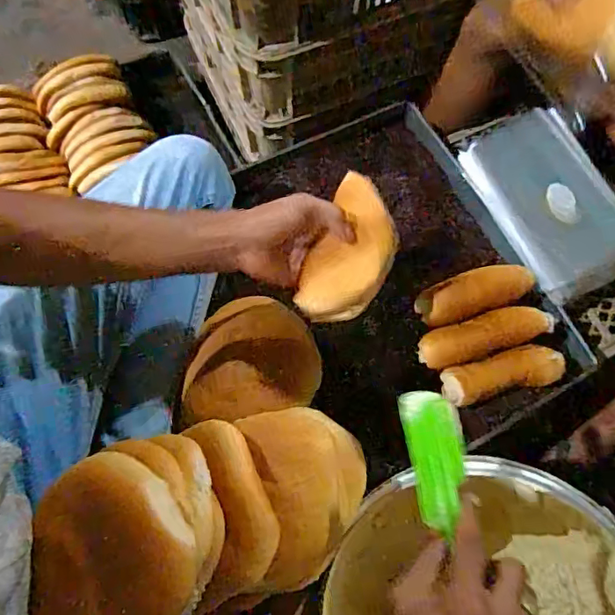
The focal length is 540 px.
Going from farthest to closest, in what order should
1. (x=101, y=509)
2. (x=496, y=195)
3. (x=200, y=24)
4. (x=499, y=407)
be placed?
(x=200, y=24), (x=496, y=195), (x=499, y=407), (x=101, y=509)

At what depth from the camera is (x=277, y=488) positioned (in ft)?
1.487

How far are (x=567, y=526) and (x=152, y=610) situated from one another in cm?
40.3

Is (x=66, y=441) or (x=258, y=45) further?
(x=258, y=45)

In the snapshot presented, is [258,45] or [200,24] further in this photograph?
[200,24]

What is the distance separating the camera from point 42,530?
1.306 feet

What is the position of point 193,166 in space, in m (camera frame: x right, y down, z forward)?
(-0.124, -0.153, 0.592)

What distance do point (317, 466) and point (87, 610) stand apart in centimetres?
19.9

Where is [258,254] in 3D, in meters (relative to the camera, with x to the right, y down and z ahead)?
(-0.046, -0.050, 0.513)

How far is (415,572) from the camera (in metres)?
0.374

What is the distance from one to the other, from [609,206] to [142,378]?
58.8 cm

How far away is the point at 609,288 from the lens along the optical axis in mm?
765

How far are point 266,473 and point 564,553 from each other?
31.9 cm

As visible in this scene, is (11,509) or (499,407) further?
(499,407)

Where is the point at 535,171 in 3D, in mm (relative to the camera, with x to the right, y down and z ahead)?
(293, -175, 699)

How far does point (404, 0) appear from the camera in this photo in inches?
27.58

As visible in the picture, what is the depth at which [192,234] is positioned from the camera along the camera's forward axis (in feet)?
1.599

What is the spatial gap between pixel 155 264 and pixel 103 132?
0.579 meters

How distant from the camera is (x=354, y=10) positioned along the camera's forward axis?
0.686m

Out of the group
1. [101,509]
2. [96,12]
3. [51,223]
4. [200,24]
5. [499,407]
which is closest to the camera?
[101,509]

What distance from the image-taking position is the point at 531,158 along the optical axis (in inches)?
27.61

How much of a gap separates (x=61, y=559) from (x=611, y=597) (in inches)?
18.85

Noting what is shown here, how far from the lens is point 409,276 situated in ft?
2.460
